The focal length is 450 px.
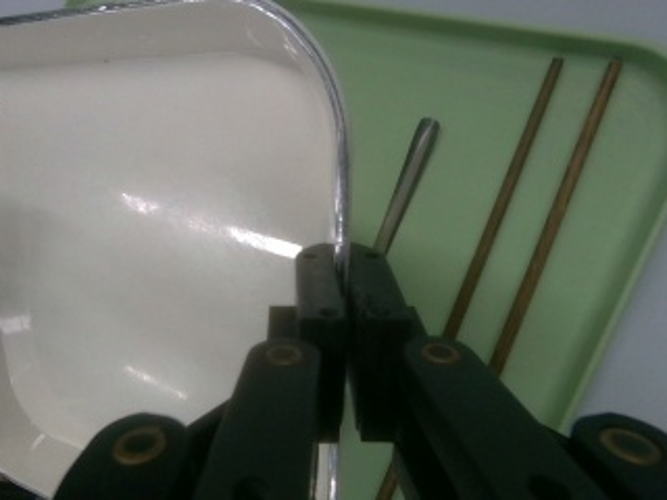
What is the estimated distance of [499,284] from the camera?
0.202 m

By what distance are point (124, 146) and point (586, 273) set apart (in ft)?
0.584

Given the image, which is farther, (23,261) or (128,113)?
(23,261)

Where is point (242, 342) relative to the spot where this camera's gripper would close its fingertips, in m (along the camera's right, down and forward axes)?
(-0.027, 0.022, 0.023)

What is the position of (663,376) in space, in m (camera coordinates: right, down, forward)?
(0.123, 0.047, 0.180)

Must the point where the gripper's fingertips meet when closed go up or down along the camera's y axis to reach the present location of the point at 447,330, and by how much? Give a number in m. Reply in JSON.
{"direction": "down", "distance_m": 0.029}

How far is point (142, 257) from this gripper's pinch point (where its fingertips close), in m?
0.063

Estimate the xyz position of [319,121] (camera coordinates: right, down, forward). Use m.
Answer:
(-0.003, -0.028, 0.100)

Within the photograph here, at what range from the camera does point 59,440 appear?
16.7 cm

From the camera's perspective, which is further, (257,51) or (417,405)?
(257,51)

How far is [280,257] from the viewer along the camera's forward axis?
11.5 cm

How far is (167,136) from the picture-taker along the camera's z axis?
0.380 feet

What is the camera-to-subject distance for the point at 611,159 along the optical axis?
0.188 metres

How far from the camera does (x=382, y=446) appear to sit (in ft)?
0.732

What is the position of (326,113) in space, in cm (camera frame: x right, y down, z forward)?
(-0.2, -2.9, 9.5)

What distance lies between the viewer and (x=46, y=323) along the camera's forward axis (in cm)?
15.7

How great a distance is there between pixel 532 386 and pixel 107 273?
6.80 inches

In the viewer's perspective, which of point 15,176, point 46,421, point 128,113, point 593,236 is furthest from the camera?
point 593,236

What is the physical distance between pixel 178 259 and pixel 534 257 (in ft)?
0.475

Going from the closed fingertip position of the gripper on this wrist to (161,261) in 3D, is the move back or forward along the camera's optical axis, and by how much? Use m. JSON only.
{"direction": "forward", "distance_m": 0.020}

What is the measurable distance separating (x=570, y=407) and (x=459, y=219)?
0.087m

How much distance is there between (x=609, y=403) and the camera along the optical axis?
0.187 m

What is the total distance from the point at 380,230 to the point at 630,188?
0.101 meters

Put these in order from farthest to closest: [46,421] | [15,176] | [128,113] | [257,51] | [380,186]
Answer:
[380,186] > [46,421] > [15,176] > [128,113] > [257,51]

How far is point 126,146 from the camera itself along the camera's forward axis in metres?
0.123

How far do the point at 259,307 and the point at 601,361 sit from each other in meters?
0.143

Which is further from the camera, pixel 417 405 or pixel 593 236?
pixel 593 236
